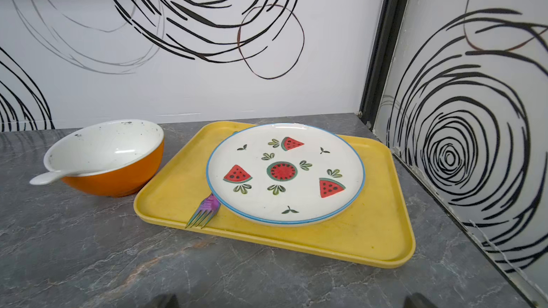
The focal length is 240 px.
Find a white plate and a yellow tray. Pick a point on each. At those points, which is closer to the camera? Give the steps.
White plate: pixel (286, 174), depth ~ 31.8 cm
Yellow tray: pixel (368, 235), depth ~ 25.3 cm
Comparison: 25.3 < 31.8
Closer to the camera: yellow tray
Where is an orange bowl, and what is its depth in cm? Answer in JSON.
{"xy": [117, 147], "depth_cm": 32.1}
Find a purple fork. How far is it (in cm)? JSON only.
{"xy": [208, 207], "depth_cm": 27.2}
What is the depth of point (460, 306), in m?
0.204
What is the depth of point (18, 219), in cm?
26.0
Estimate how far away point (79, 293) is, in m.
0.202
